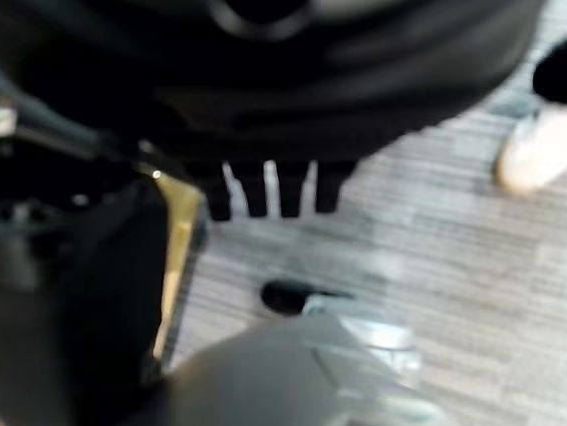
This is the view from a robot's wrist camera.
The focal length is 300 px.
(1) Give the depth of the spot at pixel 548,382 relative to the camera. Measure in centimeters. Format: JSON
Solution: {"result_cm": 46.7}
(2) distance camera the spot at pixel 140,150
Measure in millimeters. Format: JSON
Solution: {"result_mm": 74}
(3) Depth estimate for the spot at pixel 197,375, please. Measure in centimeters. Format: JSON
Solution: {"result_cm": 9.4}
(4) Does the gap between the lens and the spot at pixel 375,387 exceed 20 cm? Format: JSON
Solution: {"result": false}
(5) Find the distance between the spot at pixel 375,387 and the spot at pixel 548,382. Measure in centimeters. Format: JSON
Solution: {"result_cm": 58.5}
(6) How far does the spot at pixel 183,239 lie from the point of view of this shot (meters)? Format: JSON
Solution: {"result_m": 0.530}
